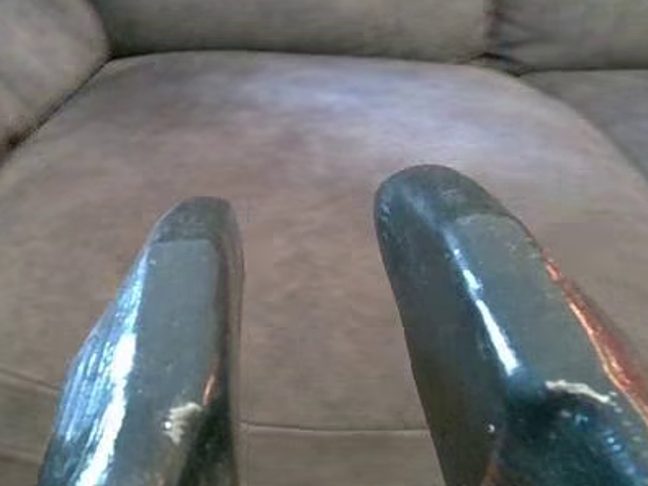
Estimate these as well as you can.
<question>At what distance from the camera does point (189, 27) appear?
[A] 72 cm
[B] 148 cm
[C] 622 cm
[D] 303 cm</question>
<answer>A</answer>
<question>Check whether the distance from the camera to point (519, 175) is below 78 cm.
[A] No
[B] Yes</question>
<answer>B</answer>
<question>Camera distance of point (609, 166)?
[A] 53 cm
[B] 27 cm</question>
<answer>A</answer>
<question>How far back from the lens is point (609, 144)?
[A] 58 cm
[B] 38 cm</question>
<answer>A</answer>
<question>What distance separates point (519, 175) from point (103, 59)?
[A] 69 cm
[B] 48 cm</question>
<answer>B</answer>
